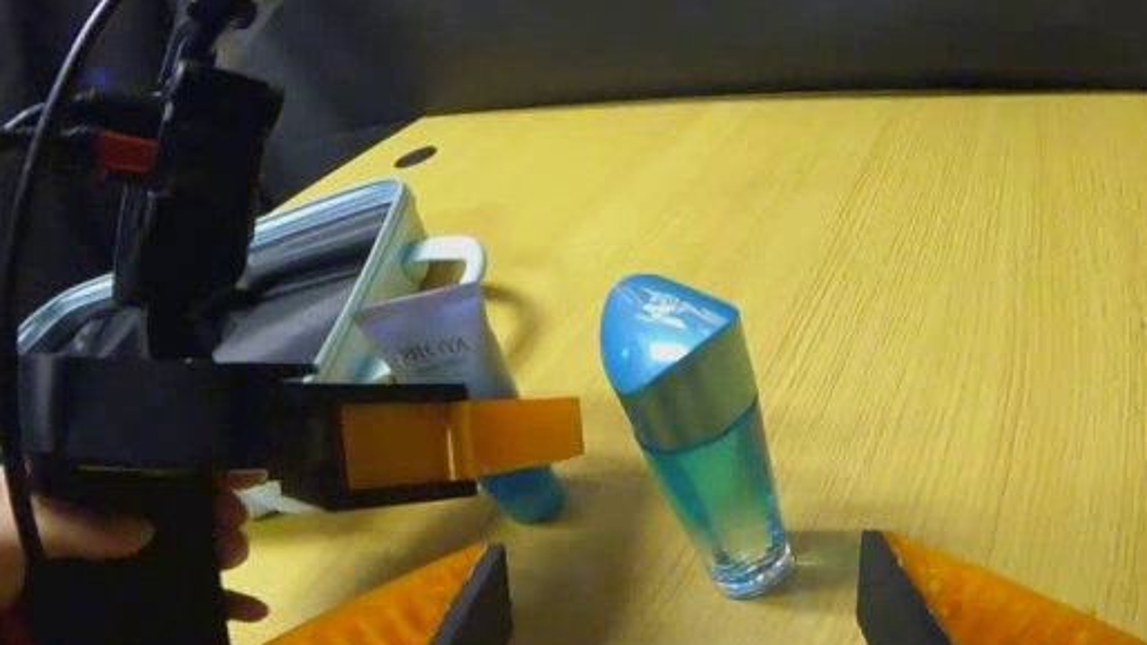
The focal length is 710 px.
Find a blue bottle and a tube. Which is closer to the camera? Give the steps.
Blue bottle: at (670, 331), depth: about 17.0 cm
Tube: at (434, 335), depth: about 24.0 cm
Comparison: 17.0 < 24.0
Closer: blue bottle
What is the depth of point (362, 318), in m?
0.232
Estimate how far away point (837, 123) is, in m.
0.582
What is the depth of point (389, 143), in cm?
85.0
